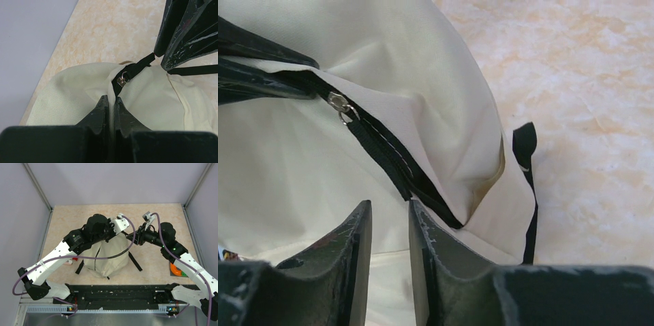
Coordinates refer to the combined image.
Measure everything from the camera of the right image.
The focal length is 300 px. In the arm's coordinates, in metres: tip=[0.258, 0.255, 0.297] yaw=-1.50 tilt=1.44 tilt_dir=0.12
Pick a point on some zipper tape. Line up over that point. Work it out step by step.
Zipper tape: pixel (396, 163)
Spot straight below the gripper: (475, 292)
Error right in the picture ≈ 0.004 m
Error up in the picture ≈ 0.023 m
Picture right, in the arm's axes = (cos(yaw), sin(yaw)) = (cos(-1.50), sin(-1.50)) = (0.071, -0.997)
Picture up, in the arm's axes = (-sin(yaw), cos(yaw)) = (0.997, 0.071)
Move = error right · picture right + error up · picture up = 0.004 · (0.071, -0.997) + 0.023 · (0.997, 0.071) = (0.023, -0.002) m
Goal = tip + move = (0.258, 0.255) + (0.023, -0.002) = (0.281, 0.253) m
Length of the move = √(0.023² + (-0.002)²) = 0.023 m
Already lined up (within 0.02 m)? 0.023 ≥ 0.02, so no
